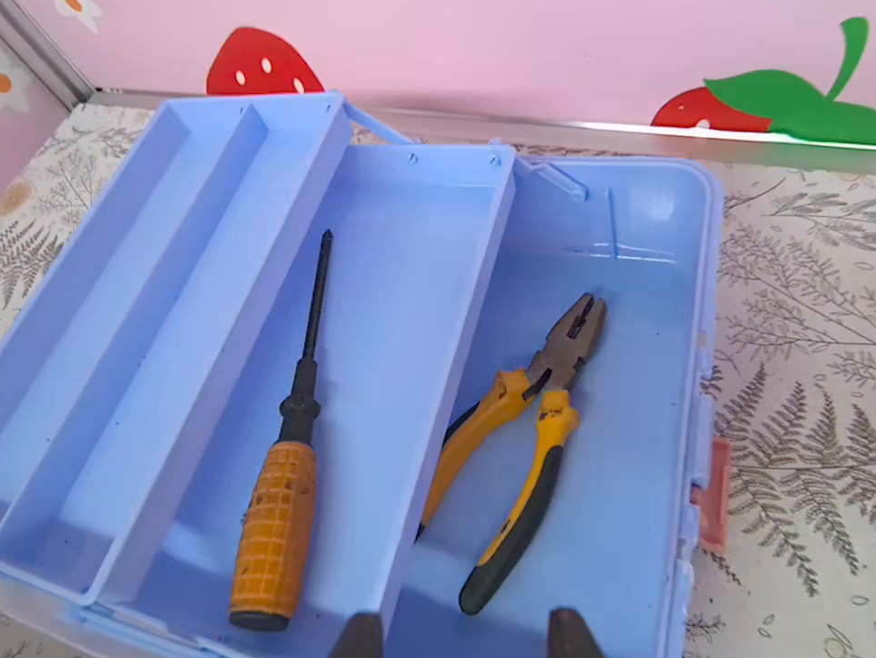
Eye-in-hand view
Ignoring sideways offset, the tray at (x=128, y=295) is ahead of the fingertips along the approach axis by 21.3 cm.
Relative to my fingers, the tray at (x=128, y=295) is on my left.
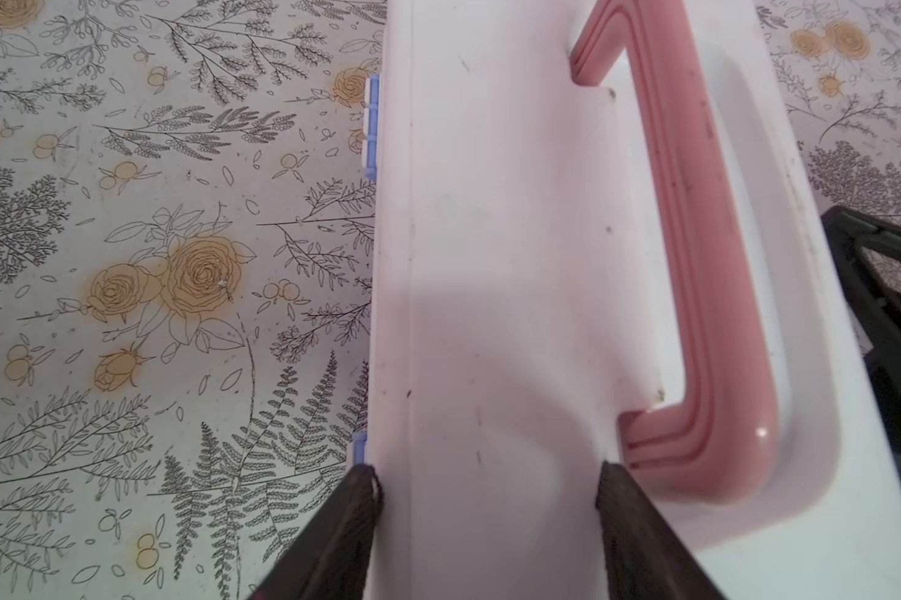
Ignoring sideways offset, the pink handle is ahead of the fingertips along the approach axis by 1.1 cm.
Relative to my fingers, the pink handle is on my right.
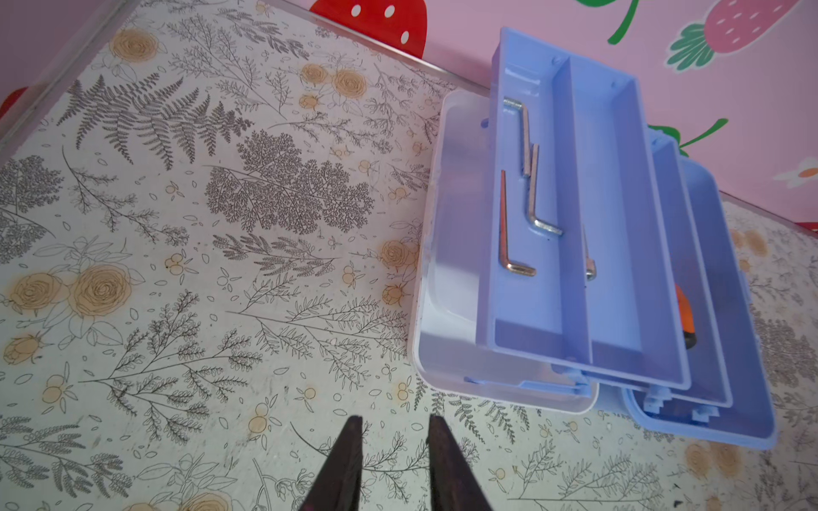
Ignoring sideways offset, the hex keys at (x=534, y=193) are ahead of the fingertips along the approach axis by 13.6 cm.
Relative to my fingers, the white lid at (x=446, y=310) is on my right.
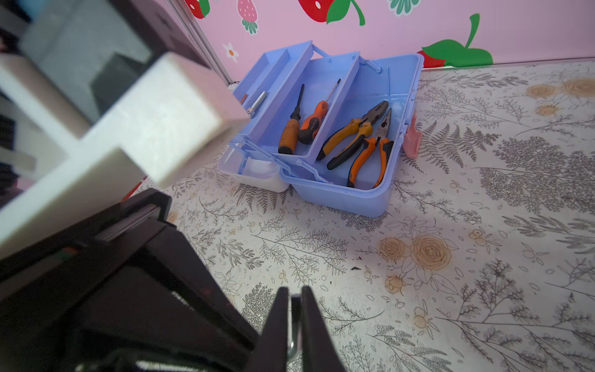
Ignoring sideways offset, the tool kit at (x=338, y=193) is ahead of the fingertips along the approach axis by 17.0 cm.
Relative to my fingers, the tool kit at (x=338, y=193) is on my right.
